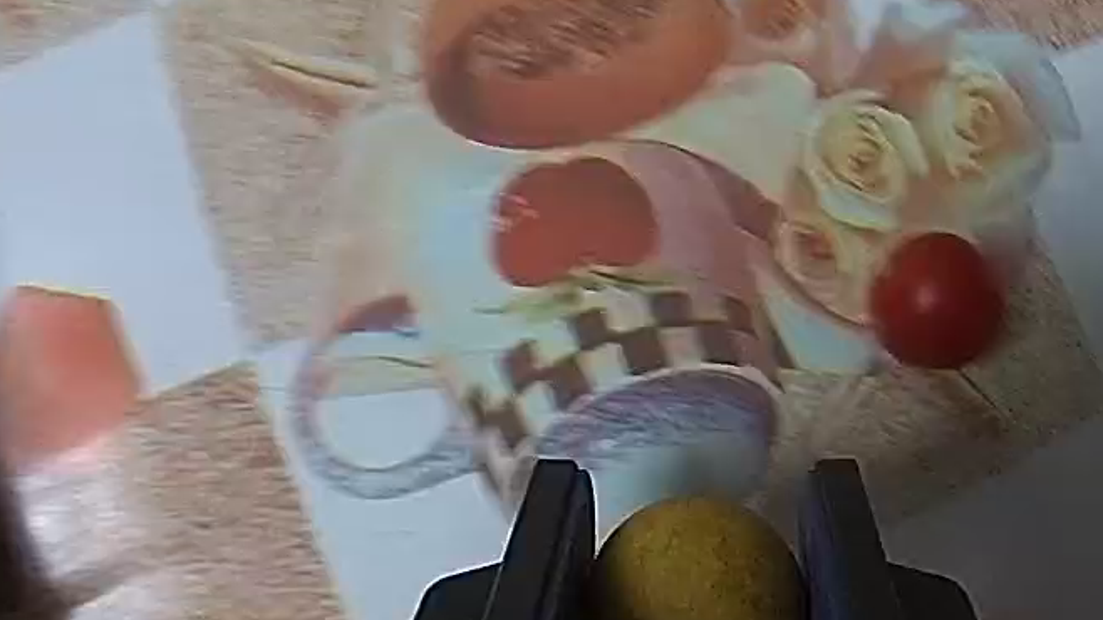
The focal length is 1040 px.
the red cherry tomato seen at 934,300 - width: 2.1 cm.
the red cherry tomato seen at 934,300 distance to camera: 15.4 cm.
